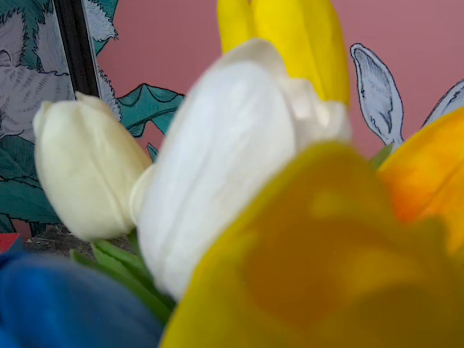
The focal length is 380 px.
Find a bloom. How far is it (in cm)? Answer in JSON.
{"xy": [93, 160], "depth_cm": 11.2}
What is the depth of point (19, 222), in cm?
64.0
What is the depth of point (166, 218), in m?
0.064
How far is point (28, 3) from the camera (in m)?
0.560
